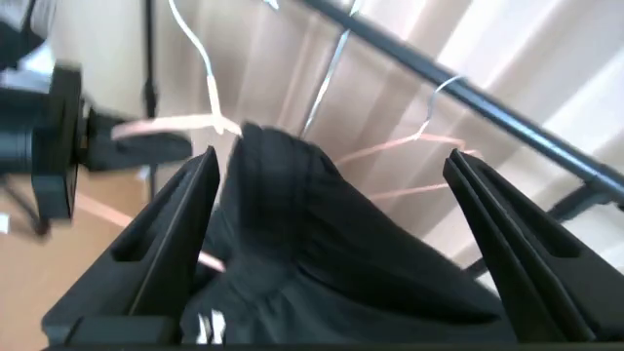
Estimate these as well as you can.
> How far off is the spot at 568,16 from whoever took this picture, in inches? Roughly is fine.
18 inches
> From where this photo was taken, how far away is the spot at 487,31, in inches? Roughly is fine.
20 inches
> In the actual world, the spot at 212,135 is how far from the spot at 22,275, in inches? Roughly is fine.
35 inches
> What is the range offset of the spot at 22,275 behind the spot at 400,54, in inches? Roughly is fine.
31 inches
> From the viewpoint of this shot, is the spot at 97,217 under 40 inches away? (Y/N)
N
